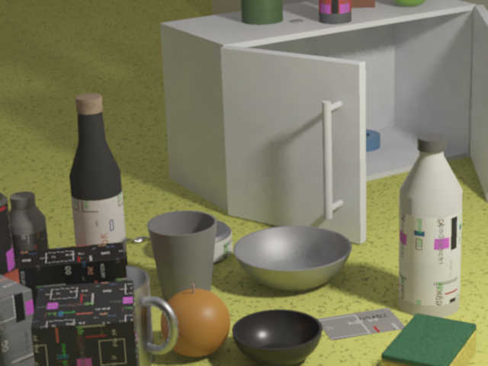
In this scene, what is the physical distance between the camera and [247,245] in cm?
140.7

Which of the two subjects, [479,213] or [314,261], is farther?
[479,213]

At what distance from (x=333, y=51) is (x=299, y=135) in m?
0.403

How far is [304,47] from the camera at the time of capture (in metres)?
1.820

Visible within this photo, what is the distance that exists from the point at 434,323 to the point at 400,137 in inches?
28.98

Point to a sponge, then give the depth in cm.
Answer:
[431,343], 114.4 cm

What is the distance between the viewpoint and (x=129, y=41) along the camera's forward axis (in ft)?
8.895

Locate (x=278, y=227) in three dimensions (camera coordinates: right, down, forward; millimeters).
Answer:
(43, 55, 1433)

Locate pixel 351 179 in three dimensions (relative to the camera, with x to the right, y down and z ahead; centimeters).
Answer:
(13.5, -0.4, 145.5)

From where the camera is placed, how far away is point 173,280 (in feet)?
4.333

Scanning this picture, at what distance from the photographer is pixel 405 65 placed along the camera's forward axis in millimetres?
1894

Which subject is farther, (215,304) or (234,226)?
(234,226)

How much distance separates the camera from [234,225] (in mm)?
1563

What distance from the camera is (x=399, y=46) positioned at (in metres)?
1.898

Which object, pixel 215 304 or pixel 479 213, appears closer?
pixel 215 304

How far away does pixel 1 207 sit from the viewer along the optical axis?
52.18 inches

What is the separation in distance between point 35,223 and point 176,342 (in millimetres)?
301

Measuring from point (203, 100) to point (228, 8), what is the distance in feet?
3.956
